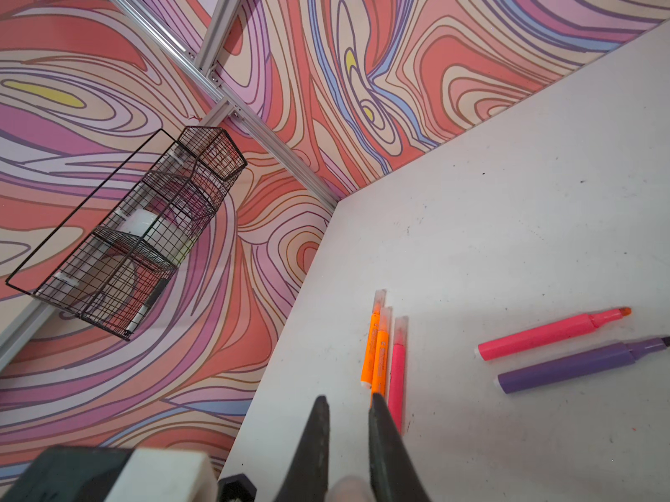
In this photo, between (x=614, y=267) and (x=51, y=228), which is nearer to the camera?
(x=614, y=267)

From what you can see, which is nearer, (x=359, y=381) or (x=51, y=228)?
(x=359, y=381)

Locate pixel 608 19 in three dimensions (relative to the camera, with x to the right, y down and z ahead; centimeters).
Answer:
(38.5, -30.5, 38.1)

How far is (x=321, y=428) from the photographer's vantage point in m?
0.08

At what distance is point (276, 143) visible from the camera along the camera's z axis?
2.553 feet

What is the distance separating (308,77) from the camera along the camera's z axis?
626mm

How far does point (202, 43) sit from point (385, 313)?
0.66 m

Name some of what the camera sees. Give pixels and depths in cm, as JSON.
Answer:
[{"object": "uncapped pink pen", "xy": [550, 333], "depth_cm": 23.8}, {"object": "purple pen", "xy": [586, 362], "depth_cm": 20.9}]

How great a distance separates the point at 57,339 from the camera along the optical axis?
1.541 feet

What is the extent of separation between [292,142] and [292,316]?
445 mm

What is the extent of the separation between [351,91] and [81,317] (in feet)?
2.04

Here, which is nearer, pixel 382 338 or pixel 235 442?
pixel 382 338

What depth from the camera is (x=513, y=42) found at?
17.39 inches

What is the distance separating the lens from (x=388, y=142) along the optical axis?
2.182ft

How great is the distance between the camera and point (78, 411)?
1.543 ft

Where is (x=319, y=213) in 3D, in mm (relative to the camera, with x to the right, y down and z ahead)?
(-48, -105, 850)

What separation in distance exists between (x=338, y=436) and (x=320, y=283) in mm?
319

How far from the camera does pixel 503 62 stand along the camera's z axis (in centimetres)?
46.5
